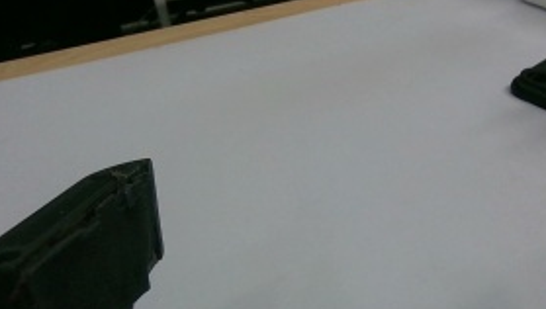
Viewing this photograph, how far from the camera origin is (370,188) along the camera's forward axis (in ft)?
0.778

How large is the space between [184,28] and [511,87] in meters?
0.353

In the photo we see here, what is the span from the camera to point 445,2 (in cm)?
45.5

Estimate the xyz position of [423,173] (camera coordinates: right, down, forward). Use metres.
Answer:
(0.089, 0.011, 0.242)

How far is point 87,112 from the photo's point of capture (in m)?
0.332

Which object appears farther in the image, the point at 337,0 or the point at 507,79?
the point at 337,0

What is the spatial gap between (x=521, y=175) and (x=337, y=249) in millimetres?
121

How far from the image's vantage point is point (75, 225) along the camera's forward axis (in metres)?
0.071

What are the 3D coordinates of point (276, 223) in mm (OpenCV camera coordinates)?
(3, 37, 224)

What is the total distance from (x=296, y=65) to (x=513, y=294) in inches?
9.79

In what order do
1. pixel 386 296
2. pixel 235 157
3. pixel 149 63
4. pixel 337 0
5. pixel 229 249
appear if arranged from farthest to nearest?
pixel 337 0
pixel 149 63
pixel 235 157
pixel 229 249
pixel 386 296

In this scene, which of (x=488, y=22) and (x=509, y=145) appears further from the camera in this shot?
(x=488, y=22)

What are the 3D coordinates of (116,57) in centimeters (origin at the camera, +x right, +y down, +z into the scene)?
(-14.0, -8.8, 40.6)

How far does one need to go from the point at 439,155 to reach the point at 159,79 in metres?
0.233

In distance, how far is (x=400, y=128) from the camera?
279 mm

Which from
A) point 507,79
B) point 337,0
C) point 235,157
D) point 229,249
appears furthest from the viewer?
point 337,0

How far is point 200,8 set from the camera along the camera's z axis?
214.9cm

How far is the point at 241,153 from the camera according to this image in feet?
0.900

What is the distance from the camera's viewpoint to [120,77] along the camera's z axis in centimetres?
37.3

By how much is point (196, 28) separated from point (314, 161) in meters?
0.298

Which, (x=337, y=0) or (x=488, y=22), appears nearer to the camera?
(x=488, y=22)

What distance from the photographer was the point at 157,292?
0.199 m

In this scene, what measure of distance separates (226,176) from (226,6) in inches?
81.84
